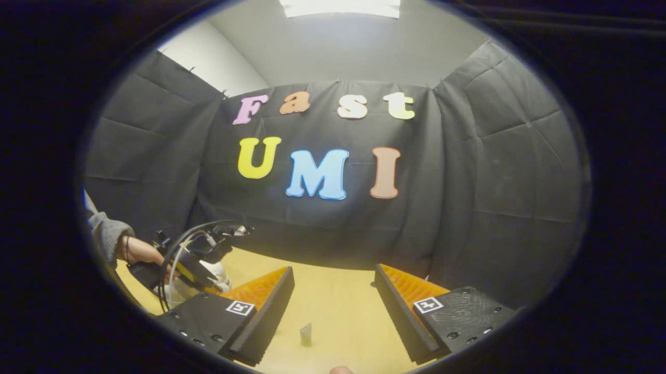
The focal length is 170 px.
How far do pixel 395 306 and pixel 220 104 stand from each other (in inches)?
73.20

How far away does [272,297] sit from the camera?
0.088 metres

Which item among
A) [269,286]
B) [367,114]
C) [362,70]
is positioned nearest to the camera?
[269,286]

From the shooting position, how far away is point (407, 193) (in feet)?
2.588

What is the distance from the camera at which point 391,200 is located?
796 mm

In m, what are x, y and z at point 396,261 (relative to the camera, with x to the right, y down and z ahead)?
(0.319, 0.415, 0.748)

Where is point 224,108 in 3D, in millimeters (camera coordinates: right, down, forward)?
(-1002, -854, 1064)

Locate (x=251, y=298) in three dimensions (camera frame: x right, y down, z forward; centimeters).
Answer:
(-5.8, 8.5, 8.1)

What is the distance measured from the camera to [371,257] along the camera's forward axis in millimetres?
777

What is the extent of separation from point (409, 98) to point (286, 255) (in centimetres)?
134.5

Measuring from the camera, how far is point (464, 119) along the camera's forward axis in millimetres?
581

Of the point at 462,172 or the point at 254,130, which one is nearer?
the point at 462,172

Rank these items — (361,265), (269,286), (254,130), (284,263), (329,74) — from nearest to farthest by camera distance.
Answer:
(269,286) < (284,263) < (361,265) < (254,130) < (329,74)

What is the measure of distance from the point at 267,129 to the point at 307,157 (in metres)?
0.393

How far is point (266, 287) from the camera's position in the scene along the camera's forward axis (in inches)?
4.01

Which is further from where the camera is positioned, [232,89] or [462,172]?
[232,89]

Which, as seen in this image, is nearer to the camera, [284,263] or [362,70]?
[284,263]

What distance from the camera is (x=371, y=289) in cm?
53.1

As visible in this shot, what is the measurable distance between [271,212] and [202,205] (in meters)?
0.636

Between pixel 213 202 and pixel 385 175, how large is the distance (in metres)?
1.131

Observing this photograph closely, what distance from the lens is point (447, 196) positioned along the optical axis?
2.256 ft

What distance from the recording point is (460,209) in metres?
0.584

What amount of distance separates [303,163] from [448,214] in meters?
0.813
